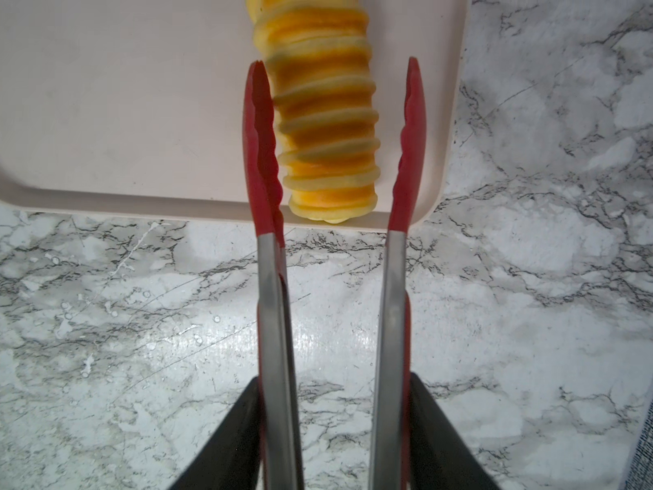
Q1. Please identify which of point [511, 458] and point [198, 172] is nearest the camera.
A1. Point [198, 172] is closer.

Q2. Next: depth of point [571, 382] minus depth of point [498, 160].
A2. 5.1 centimeters, approximately.

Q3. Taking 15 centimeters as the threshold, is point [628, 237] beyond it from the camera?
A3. Yes.

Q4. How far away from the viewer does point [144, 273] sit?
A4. Its depth is about 20.7 centimeters.

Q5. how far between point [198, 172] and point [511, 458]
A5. It comes to 37.1 centimeters.

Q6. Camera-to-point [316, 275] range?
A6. Close to 21.5 centimeters.

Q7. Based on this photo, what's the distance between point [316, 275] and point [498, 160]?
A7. It's about 16.0 centimeters.

